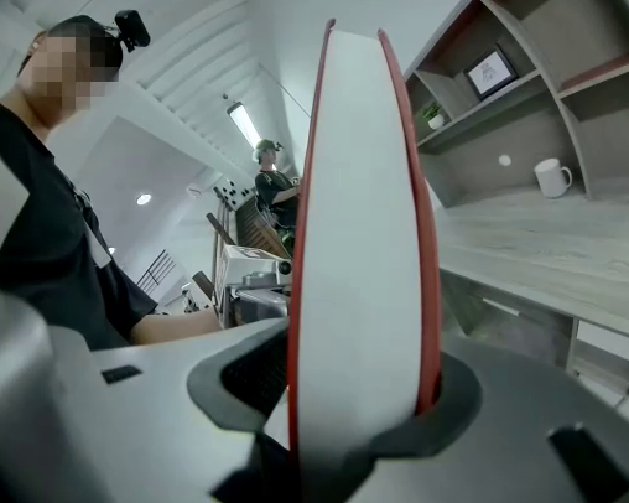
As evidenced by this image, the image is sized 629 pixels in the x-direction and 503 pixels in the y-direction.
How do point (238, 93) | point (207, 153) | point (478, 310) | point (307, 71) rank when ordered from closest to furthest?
point (478, 310) < point (307, 71) < point (238, 93) < point (207, 153)

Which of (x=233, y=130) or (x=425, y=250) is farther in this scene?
(x=233, y=130)

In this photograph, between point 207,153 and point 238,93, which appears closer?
point 238,93

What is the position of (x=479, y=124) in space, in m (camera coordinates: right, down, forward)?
(0.574, -0.431, 0.414)

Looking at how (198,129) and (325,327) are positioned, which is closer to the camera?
(325,327)

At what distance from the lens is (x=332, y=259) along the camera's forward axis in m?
0.071

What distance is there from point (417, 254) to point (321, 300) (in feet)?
0.133

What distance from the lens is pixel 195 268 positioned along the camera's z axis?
3.069 m

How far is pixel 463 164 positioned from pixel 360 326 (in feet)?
3.014

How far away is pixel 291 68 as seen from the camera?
1.199 m

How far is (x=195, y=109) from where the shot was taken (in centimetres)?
160.2

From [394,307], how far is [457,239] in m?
0.681

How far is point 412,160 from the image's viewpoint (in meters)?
0.069

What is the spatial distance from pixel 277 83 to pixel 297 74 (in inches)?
23.65

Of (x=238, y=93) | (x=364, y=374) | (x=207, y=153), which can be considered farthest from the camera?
(x=207, y=153)

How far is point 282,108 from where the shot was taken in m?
2.120

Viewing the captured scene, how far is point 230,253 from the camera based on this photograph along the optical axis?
8.55 inches

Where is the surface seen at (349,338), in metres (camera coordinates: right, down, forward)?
(0.012, 0.032, 0.065)

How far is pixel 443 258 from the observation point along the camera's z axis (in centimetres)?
54.0

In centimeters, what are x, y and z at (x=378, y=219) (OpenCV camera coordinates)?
(2.5, -1.2, 6.9)

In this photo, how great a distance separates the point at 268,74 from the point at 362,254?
261.2 centimetres

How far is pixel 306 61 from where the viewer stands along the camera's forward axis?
97.8cm
